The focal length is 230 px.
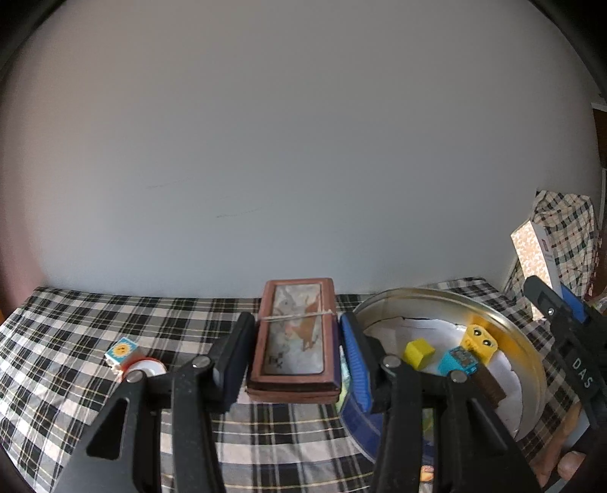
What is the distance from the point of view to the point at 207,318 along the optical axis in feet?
1.051

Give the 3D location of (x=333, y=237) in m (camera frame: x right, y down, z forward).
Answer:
(0.060, -0.035, 0.368)

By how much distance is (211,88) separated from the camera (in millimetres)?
249

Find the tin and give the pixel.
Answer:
[531, 364]

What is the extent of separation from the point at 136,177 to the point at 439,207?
1.743 feet

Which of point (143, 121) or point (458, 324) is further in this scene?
point (458, 324)

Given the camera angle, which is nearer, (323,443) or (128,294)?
(323,443)

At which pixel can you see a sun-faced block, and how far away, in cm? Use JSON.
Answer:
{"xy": [121, 350], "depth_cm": 19.4}

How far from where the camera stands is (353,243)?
1.237 feet

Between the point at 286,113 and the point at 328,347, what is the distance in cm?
31.0

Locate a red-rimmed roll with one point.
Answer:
[146, 368]

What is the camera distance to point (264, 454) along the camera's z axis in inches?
5.75

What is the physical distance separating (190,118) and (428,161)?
0.394 metres

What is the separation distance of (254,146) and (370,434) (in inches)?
14.09

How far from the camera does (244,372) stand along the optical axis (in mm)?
90

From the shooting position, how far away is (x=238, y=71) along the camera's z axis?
244mm

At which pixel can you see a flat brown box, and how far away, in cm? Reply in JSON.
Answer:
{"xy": [295, 338], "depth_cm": 10.2}

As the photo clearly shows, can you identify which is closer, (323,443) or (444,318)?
(323,443)

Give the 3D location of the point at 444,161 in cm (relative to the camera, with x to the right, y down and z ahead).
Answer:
(27.5, -18.2, 33.9)

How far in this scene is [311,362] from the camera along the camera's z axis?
9.3 cm

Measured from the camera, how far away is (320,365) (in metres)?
0.091

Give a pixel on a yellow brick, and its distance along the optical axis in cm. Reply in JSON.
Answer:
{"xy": [479, 341], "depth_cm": 22.5}
